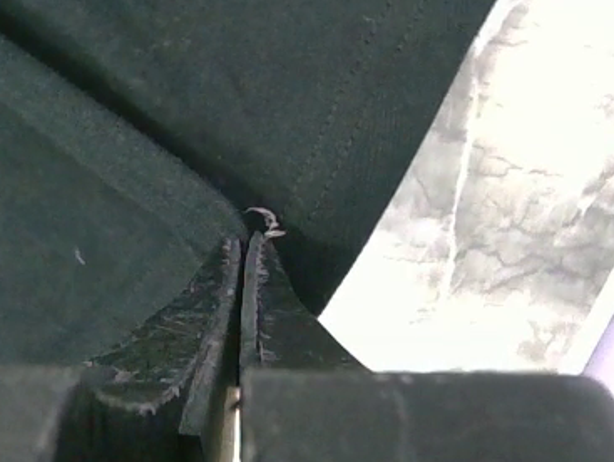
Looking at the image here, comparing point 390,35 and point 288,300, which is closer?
point 288,300

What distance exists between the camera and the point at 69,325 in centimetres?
18.7

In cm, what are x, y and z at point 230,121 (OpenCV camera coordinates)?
(-1.9, -2.7, 16.1)

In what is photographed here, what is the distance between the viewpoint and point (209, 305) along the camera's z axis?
4.07 inches

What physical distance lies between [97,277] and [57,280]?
0.012 m

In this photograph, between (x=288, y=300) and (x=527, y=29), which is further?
(x=527, y=29)

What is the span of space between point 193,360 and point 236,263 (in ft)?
0.151

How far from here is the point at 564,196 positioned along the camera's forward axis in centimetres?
18.0

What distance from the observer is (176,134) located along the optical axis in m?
0.162

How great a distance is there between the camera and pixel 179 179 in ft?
0.541

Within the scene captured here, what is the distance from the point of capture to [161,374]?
0.252 feet

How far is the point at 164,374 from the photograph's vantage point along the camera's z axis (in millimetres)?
77

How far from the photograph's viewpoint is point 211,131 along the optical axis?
0.162 m

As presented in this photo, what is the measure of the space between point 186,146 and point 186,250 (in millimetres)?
29

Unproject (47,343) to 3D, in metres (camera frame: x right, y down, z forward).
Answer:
(-0.075, 0.033, 0.189)

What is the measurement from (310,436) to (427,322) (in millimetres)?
169

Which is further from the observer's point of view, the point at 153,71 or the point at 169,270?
the point at 169,270

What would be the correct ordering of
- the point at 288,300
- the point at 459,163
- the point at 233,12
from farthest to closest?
the point at 459,163 → the point at 233,12 → the point at 288,300

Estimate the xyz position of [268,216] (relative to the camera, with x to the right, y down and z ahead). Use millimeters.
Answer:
(-10, -4, 167)

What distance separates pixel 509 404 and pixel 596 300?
0.573 feet

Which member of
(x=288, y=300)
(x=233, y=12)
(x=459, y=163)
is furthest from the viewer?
(x=459, y=163)

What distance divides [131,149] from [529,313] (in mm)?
121

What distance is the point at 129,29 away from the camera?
0.154m
